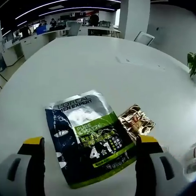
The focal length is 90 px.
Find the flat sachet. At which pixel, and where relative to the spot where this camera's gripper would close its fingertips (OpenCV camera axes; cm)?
[90, 139], offset (0.4, 1.2, -0.3)

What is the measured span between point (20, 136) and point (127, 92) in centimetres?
24.9

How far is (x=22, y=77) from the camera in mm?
212

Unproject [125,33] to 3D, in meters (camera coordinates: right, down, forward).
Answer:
(0.856, -1.869, 1.902)

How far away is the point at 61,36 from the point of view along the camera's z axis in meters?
1.702

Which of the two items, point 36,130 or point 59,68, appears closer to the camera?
point 36,130

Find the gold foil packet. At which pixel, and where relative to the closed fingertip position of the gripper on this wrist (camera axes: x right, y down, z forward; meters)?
(136, 121), offset (0.086, -0.006, 0.023)

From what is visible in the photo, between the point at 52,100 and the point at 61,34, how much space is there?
2.401m

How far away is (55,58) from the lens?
0.295 meters

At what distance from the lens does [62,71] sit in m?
0.234

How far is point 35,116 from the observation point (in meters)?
0.134

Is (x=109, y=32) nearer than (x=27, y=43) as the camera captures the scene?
No

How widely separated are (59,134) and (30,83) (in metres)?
0.187

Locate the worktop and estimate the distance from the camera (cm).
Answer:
(80, 69), 24.3 cm

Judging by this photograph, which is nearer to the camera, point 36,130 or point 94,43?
point 36,130

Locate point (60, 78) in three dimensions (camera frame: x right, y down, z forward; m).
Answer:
(-0.098, -0.052, 0.210)

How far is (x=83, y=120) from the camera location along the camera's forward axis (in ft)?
0.460

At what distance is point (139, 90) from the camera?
0.673 feet

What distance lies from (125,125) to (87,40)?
0.611 meters

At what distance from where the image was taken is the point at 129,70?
26.3 cm
